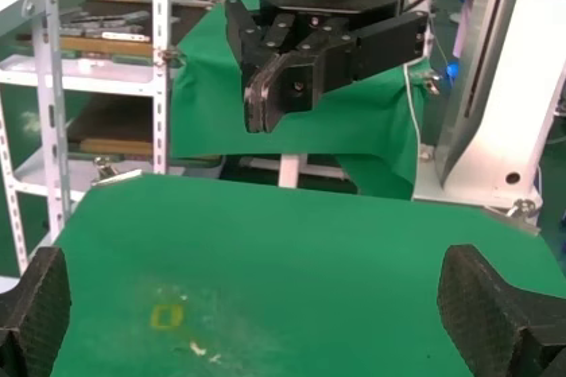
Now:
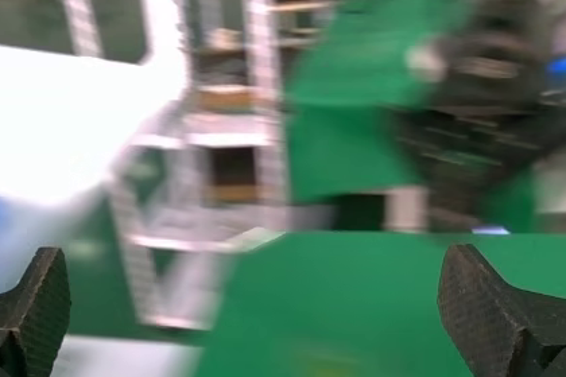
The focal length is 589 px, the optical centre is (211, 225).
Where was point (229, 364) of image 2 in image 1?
hidden
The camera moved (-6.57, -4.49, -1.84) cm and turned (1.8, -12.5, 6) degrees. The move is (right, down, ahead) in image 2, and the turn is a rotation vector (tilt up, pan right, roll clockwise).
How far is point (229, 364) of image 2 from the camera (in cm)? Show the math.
Same point in image 1: hidden, so can't triangulate
Depth by eye ~ 64.2 cm
